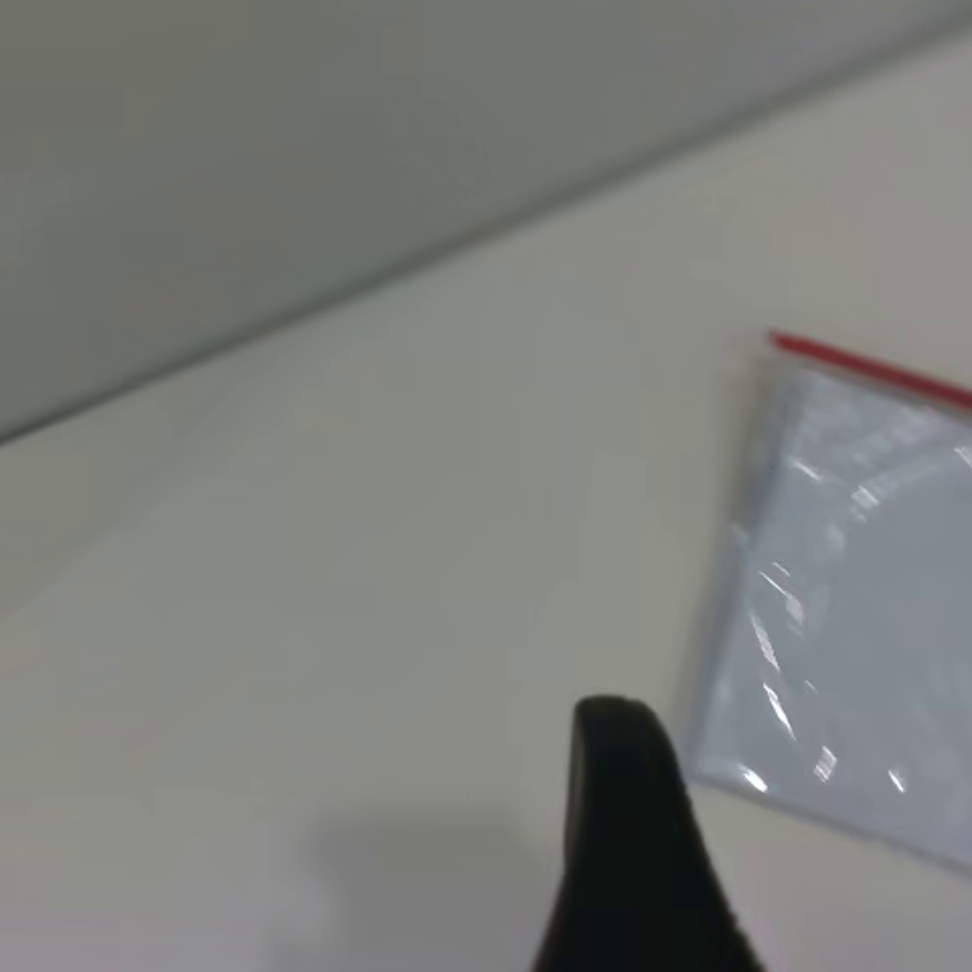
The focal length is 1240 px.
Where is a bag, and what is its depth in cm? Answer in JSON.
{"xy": [887, 606], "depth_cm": 61.9}
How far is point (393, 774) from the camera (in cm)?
61.5
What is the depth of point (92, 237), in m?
0.543
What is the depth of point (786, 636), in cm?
61.8
